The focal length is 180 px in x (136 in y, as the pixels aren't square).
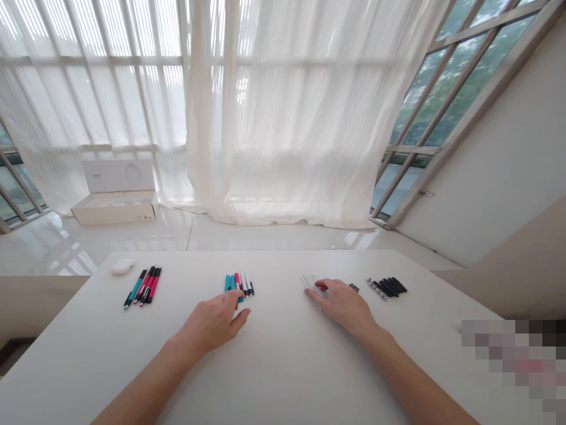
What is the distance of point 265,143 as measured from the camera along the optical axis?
2.896 feet

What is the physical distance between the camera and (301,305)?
471mm

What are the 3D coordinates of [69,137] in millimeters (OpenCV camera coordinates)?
(-983, -483, 588)

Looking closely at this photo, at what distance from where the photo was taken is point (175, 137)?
77.0cm

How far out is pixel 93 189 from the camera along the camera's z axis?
70.4 centimetres

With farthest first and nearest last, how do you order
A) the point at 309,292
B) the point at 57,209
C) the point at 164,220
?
the point at 164,220 → the point at 57,209 → the point at 309,292

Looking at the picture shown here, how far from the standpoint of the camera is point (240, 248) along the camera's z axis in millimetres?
1253

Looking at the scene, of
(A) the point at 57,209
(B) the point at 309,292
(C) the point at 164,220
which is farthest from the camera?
(C) the point at 164,220

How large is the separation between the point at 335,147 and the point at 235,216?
64.5 cm

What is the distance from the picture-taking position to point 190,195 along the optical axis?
96.8cm

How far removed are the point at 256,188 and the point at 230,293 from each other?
2.440ft

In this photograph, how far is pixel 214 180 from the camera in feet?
2.68

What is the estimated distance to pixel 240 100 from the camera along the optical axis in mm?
751

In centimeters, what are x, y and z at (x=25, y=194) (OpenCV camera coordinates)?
(-123.9, -12.4, 54.1)

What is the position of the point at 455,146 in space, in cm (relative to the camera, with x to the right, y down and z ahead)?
(52.8, -28.7, 83.7)

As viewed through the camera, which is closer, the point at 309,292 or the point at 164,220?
the point at 309,292

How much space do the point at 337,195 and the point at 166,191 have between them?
3.045 ft

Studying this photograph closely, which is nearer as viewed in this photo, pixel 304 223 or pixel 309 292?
pixel 309 292

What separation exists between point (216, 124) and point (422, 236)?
3.408 ft

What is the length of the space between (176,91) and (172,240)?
1115 millimetres

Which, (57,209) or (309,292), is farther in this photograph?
(57,209)

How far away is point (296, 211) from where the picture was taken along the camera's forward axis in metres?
1.06

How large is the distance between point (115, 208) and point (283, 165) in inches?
33.85
